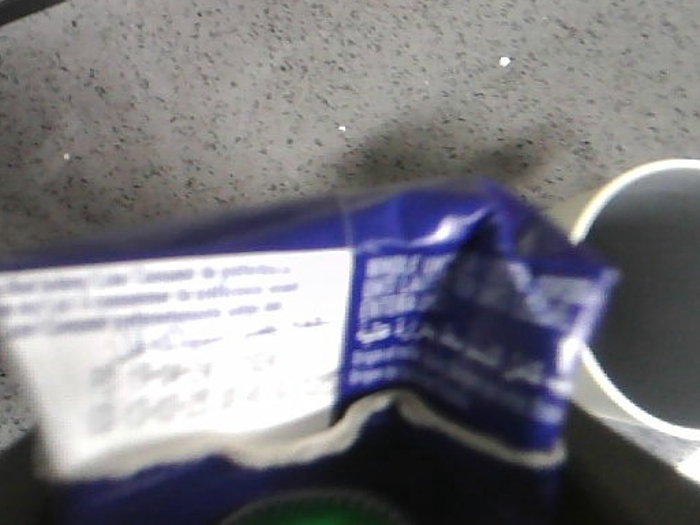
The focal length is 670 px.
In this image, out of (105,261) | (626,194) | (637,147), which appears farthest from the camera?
(637,147)

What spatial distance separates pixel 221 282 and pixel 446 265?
2.5 cm

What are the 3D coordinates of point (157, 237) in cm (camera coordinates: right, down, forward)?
(-1.8, -0.2, 6.4)

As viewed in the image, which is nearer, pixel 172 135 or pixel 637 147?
pixel 172 135

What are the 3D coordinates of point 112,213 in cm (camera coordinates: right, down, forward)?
(-9.9, -2.1, 27.7)

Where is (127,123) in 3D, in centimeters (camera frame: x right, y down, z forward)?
(-9.6, -6.0, 28.2)

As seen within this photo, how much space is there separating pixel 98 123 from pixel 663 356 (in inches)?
9.59

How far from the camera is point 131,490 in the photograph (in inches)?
2.73

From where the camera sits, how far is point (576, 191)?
12.40 inches

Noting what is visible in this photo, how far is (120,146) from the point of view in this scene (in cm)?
28.0

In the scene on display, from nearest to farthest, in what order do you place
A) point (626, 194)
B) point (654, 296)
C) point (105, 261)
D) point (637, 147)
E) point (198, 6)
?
1. point (105, 261)
2. point (626, 194)
3. point (654, 296)
4. point (198, 6)
5. point (637, 147)

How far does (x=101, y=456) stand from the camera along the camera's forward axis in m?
0.067

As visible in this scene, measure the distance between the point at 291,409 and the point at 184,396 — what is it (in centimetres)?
1.2

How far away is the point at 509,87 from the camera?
12.46 inches

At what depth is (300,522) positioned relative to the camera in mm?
76

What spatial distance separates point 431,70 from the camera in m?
0.311

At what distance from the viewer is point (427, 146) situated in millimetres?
307

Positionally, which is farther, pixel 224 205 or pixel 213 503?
pixel 224 205

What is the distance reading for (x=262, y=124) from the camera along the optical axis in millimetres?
294

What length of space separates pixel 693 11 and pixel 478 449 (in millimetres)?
336

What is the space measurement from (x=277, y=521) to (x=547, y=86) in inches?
11.30

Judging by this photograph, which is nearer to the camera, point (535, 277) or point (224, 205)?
point (535, 277)
